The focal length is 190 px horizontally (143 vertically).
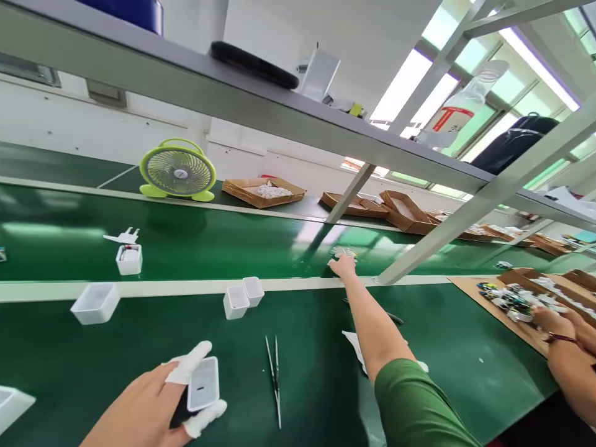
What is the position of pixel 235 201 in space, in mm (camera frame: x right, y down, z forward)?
(-283, -136, 889)

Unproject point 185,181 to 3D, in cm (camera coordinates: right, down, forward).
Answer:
(-39.2, -19.5, 68.4)

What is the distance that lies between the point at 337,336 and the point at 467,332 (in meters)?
0.408

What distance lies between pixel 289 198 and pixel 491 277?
1.094m

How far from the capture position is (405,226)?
116.7cm

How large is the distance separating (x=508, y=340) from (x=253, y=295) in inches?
29.62

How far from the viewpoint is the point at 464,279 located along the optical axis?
0.806 metres

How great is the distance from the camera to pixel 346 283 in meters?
0.478

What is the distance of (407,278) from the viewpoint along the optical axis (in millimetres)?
719

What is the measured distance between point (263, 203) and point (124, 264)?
531 millimetres

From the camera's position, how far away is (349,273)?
504 millimetres

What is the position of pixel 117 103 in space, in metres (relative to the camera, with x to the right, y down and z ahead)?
(-1.286, -1.138, 1.404)

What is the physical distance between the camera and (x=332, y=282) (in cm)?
50.0

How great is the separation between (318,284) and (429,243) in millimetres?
316

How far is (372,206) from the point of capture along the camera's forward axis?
1.350 meters

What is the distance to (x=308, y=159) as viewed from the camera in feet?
6.585

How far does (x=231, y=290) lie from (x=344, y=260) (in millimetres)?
332

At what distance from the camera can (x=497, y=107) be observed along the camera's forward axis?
7.218 ft
